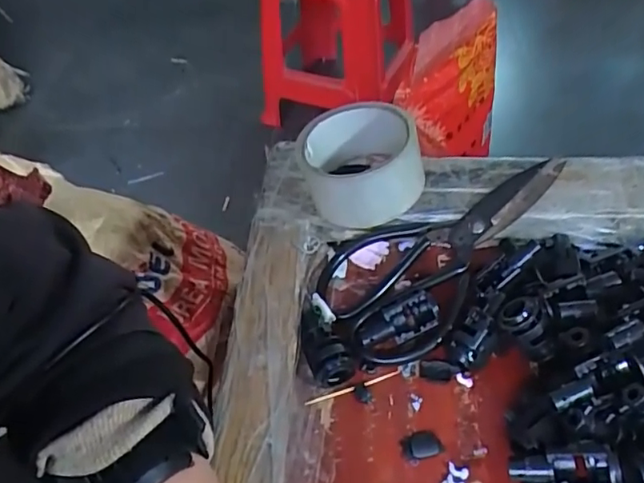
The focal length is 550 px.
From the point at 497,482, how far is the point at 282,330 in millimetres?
155

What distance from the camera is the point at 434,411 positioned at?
0.331 m

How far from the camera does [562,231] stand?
395mm

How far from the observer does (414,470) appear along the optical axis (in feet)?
1.021

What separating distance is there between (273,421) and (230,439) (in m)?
0.026

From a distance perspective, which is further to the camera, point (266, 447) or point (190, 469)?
point (266, 447)

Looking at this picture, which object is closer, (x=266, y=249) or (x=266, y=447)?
(x=266, y=447)

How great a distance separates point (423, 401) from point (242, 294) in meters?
0.140

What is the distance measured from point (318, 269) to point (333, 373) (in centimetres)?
8.8

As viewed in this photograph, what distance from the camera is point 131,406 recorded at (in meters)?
0.249

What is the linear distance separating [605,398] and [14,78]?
234.8 cm

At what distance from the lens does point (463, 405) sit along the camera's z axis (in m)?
0.334

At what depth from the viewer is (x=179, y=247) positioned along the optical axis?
75.4 cm

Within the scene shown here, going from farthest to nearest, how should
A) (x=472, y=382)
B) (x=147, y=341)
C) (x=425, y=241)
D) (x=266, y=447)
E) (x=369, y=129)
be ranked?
(x=369, y=129) > (x=425, y=241) > (x=472, y=382) > (x=266, y=447) > (x=147, y=341)

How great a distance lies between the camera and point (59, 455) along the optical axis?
0.240 meters

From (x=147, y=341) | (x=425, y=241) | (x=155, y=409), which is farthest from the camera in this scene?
(x=425, y=241)

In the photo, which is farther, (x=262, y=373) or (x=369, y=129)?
(x=369, y=129)

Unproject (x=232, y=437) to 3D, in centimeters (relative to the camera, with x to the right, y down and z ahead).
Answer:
(-5.0, 11.0, 31.4)

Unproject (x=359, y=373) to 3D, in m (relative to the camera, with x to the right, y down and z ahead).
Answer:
(0.024, 0.084, 0.350)

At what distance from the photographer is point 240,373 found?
341mm

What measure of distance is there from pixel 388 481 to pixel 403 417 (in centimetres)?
3.8

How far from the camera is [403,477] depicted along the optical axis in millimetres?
310

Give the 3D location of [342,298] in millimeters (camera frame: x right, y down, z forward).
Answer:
(14, 41, 392)
